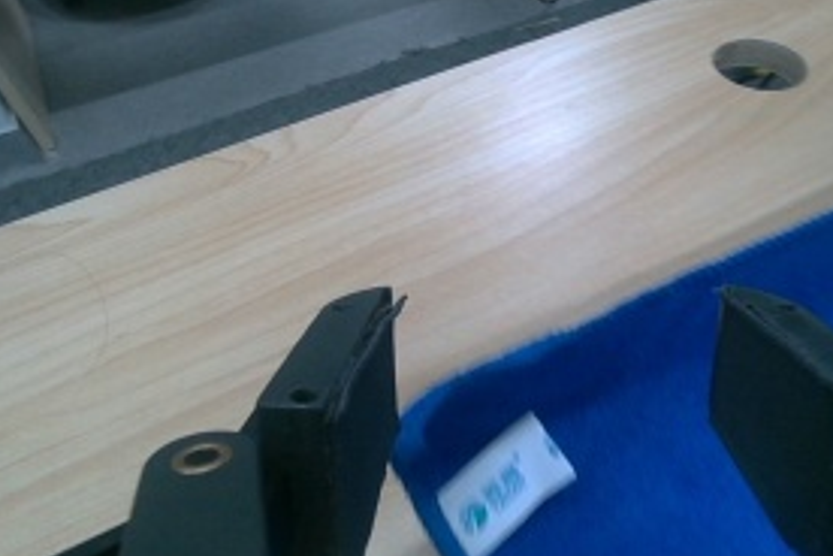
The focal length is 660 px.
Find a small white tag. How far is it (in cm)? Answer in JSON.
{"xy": [520, 472], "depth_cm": 18.7}
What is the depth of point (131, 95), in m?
1.325
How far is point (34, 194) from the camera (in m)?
1.144
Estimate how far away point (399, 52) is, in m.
1.404
